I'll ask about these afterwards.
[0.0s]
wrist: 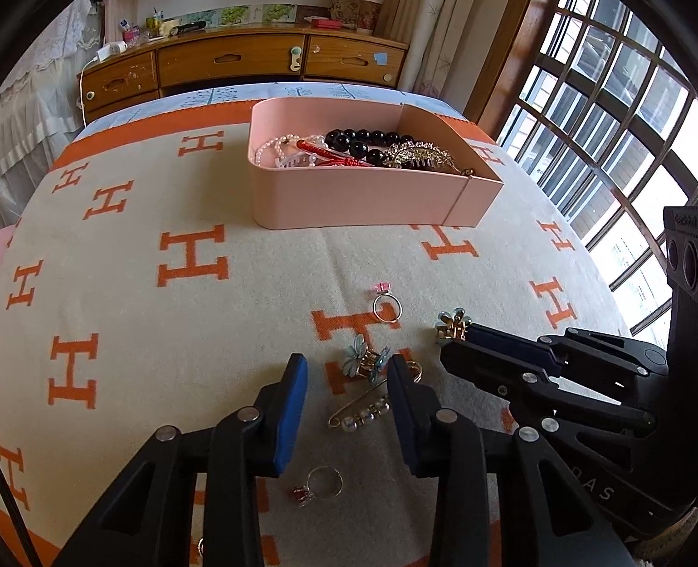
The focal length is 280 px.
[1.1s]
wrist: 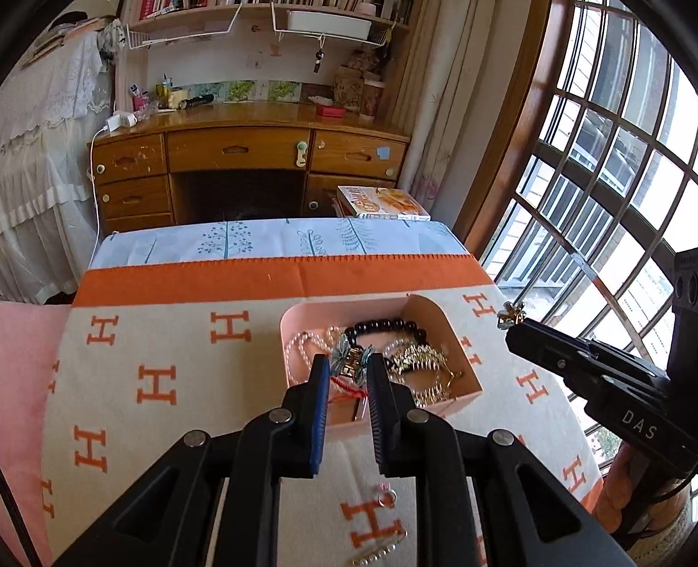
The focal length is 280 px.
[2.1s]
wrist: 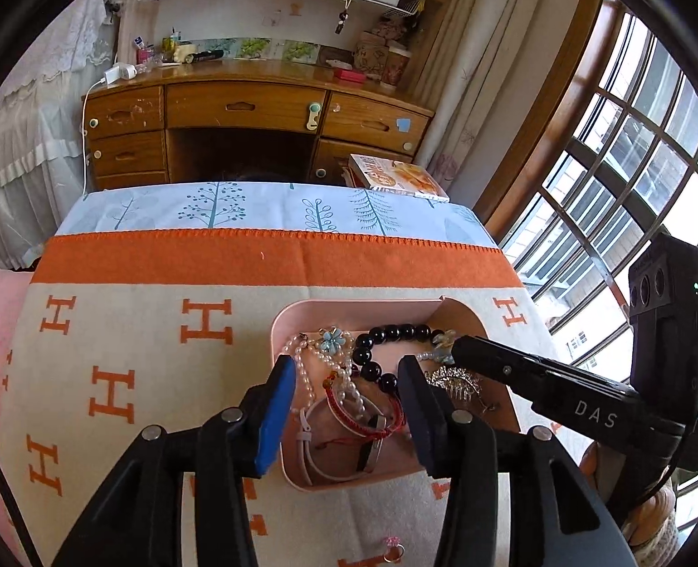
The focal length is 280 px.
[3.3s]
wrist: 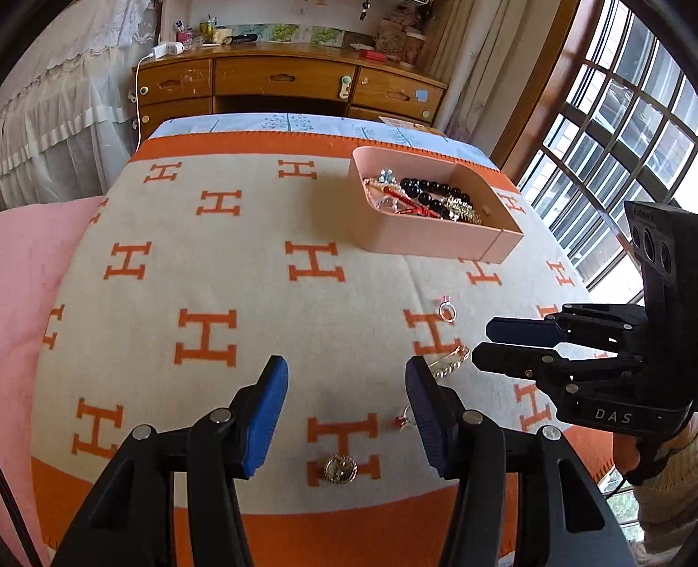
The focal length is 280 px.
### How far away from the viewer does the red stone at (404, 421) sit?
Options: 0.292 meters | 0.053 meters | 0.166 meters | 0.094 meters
0.166 meters

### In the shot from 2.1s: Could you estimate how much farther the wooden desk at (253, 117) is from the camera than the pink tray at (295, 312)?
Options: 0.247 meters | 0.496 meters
0.496 meters

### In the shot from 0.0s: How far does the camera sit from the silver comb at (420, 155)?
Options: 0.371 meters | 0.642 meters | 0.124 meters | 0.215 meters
0.215 meters

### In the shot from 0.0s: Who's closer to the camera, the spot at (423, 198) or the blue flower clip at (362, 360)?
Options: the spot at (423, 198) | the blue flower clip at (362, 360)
the blue flower clip at (362, 360)

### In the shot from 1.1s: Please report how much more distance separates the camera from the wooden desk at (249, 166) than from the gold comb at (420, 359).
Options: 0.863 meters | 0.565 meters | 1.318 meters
0.565 meters

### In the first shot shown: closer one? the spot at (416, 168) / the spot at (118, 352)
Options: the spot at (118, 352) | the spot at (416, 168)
the spot at (118, 352)

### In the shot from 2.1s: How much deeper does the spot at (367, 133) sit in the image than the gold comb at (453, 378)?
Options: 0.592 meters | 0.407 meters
0.592 meters

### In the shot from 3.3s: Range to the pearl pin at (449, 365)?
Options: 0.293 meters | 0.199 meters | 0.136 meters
0.199 meters

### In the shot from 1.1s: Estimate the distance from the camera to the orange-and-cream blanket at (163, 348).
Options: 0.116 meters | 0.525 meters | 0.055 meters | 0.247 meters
0.247 meters

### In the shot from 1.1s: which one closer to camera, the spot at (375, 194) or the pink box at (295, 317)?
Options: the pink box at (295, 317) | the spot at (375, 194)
the pink box at (295, 317)

